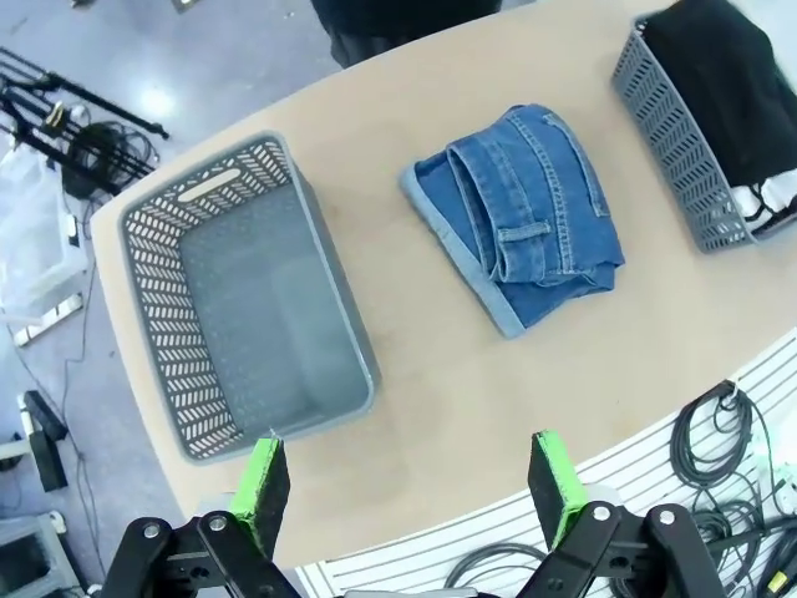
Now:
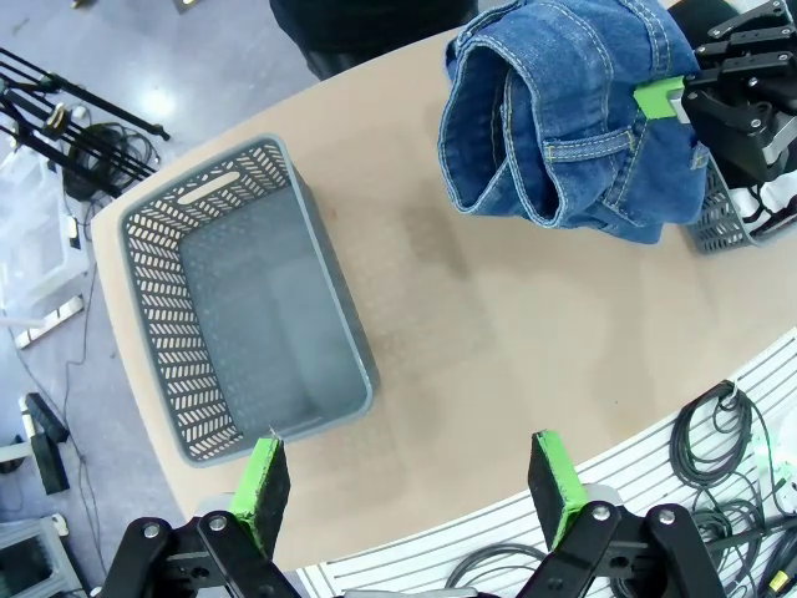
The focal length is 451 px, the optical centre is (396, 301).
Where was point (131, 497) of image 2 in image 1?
[129, 495]
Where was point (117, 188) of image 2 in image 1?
[116, 186]
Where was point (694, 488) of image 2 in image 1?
[694, 489]
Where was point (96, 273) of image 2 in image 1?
[95, 271]
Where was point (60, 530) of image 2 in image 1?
[58, 527]
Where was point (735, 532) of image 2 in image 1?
[734, 533]
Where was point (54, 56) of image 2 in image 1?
[52, 55]
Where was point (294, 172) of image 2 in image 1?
[295, 170]
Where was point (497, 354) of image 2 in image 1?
[499, 353]
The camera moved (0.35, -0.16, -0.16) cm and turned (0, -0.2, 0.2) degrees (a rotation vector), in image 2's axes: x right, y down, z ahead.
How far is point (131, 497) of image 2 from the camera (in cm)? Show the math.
In image 1: (129, 495)
Lens distortion: too large to triangulate
Depth: about 143.9 cm
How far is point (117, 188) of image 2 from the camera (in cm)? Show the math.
In image 1: (116, 186)
Lens distortion: too large to triangulate
Depth: about 146.0 cm
